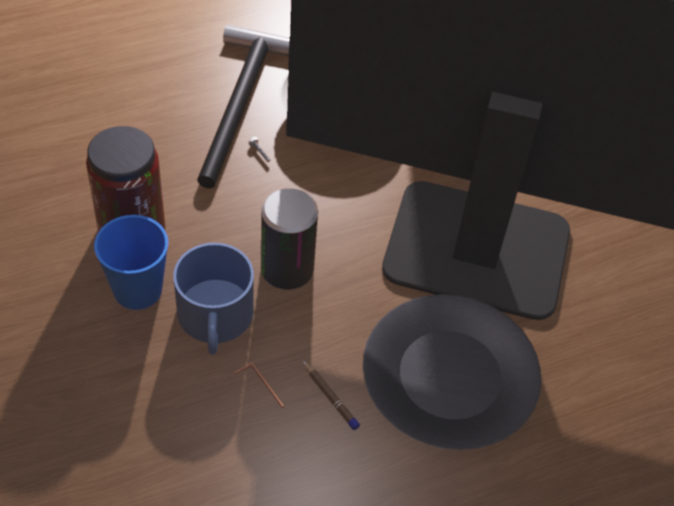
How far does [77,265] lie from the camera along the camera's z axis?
4.551ft

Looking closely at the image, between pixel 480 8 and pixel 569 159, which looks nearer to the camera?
pixel 480 8

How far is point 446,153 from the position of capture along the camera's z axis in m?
1.31

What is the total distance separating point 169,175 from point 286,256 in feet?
0.81

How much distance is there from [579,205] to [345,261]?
0.970 ft

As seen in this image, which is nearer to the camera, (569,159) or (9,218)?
(569,159)

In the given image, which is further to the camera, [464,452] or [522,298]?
[522,298]

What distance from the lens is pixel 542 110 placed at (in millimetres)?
1218

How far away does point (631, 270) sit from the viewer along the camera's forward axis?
56.42 inches

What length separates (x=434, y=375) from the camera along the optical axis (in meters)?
1.32

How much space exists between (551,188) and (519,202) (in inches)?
7.14

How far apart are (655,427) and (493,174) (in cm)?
34.6

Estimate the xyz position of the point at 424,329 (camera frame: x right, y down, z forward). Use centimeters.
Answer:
(10.4, 9.1, 135.3)

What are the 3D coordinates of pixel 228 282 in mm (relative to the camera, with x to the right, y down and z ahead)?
(-132, 37, 1380)

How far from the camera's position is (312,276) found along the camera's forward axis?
139.1 centimetres

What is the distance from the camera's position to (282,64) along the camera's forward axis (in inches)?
63.66

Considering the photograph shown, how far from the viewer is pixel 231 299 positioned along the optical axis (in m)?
1.36

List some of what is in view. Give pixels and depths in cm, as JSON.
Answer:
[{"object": "hex key", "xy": [263, 379], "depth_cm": 130.2}, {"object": "mug", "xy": [214, 286], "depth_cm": 137.6}]
